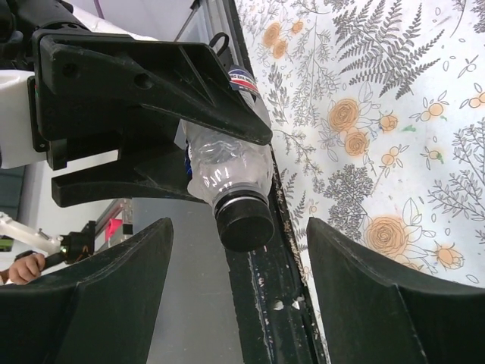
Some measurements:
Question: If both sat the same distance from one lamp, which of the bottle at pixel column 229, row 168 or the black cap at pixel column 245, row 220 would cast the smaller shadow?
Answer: the black cap

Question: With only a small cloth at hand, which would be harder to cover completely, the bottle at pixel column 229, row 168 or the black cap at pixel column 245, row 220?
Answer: the bottle

